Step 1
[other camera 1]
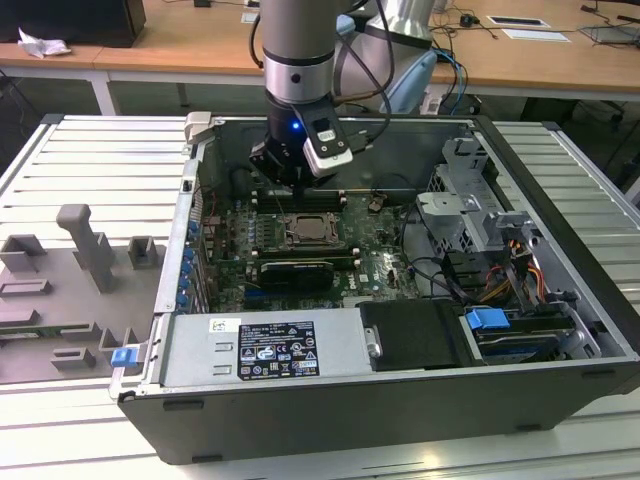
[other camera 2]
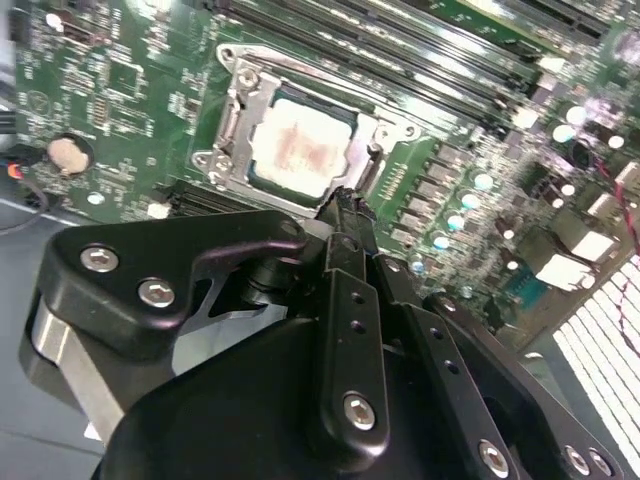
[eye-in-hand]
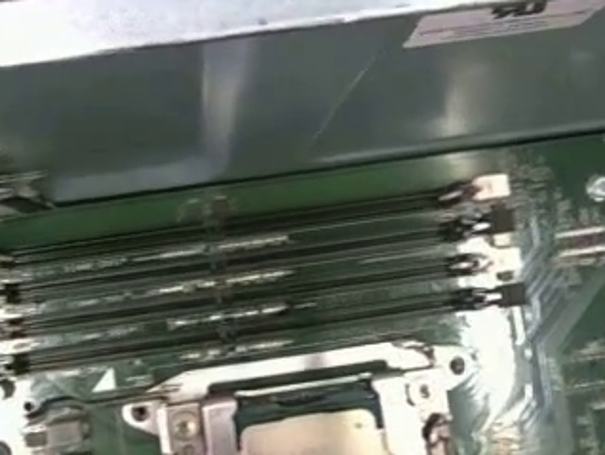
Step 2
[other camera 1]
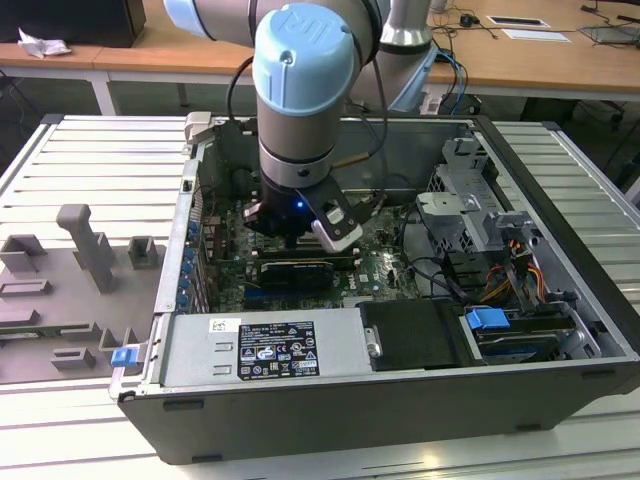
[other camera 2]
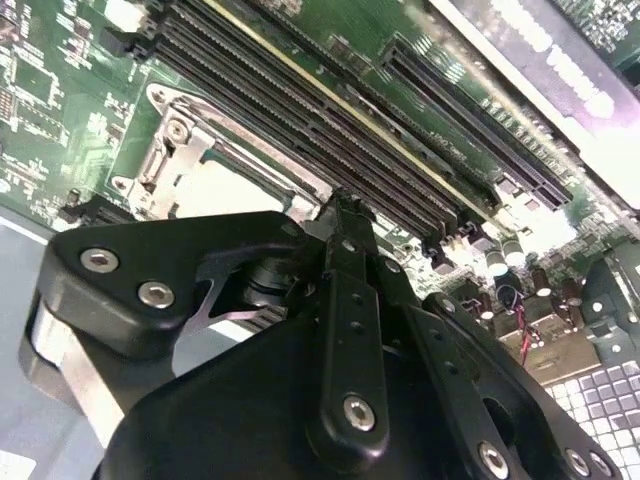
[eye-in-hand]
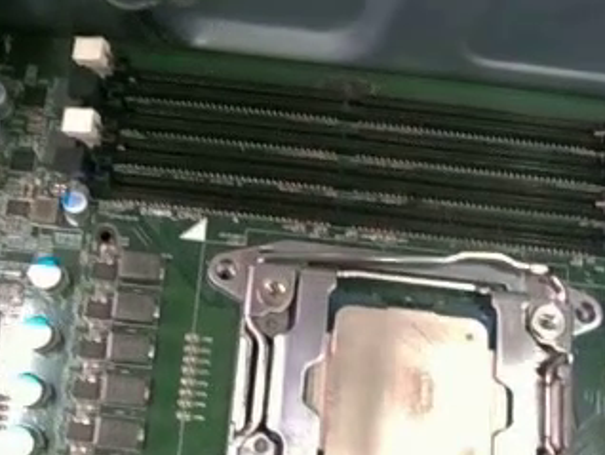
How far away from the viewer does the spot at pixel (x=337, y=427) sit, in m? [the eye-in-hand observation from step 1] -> 0.214 m
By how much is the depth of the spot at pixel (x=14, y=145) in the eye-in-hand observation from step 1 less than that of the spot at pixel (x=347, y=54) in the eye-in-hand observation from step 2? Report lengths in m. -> 0.059 m
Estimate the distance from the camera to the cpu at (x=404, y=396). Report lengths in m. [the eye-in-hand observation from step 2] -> 0.184 m
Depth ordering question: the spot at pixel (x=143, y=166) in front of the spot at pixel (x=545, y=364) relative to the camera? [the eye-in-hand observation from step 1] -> Yes
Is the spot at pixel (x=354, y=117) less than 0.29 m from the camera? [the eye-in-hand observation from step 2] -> Yes
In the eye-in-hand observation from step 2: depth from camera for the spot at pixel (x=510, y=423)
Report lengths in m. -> 0.187 m
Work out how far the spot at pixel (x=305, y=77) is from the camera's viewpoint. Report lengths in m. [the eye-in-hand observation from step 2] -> 0.213 m
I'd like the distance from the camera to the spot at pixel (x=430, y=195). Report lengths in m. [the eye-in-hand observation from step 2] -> 0.207 m
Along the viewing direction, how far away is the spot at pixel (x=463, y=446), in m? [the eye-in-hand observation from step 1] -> 0.227 m
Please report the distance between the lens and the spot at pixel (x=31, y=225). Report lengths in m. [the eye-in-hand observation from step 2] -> 0.191 m
